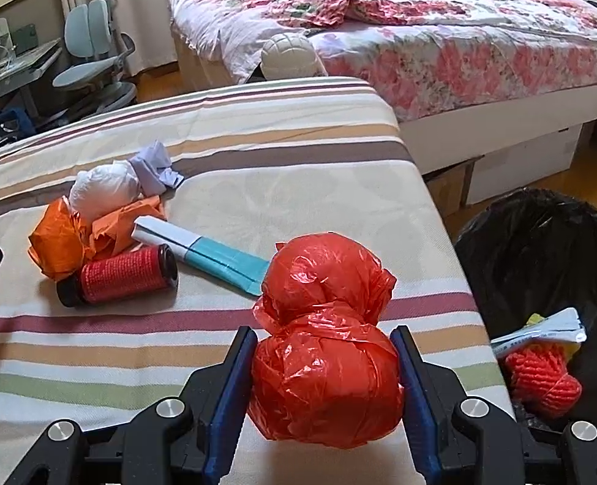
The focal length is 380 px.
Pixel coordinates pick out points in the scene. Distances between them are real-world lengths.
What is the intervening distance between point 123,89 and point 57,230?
2.462m

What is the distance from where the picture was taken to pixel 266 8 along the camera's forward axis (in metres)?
0.665

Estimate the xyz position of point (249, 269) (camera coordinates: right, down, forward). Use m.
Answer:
(-0.025, 0.014, 0.193)

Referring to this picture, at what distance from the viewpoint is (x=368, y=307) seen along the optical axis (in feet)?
0.402

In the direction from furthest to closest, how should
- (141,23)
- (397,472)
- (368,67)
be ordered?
(141,23) > (368,67) > (397,472)

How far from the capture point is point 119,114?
0.401 m

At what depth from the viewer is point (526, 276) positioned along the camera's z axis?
0.345 metres

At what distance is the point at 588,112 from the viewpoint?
105.1 centimetres

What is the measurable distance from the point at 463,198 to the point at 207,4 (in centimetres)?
105.4

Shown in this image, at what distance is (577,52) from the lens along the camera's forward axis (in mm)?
817

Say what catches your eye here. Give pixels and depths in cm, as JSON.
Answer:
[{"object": "red spool", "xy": [122, 274], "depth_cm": 17.7}, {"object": "teal-and-white packet", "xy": [201, 252], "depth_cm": 19.7}, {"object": "flowered bed", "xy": [415, 8], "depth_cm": 71.5}, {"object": "white wad", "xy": [103, 185], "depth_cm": 22.1}, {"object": "knotted red plastic bag", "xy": [326, 363], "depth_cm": 9.1}, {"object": "red yarn ball", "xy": [543, 380], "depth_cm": 25.9}]

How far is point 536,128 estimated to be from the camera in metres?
0.975

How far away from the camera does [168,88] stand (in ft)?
7.515

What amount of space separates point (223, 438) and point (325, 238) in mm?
79

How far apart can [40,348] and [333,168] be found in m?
0.221

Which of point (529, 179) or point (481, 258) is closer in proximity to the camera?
point (481, 258)

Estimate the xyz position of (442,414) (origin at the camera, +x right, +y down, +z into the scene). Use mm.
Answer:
(31, 38, 73)

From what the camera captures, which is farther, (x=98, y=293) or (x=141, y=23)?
(x=141, y=23)
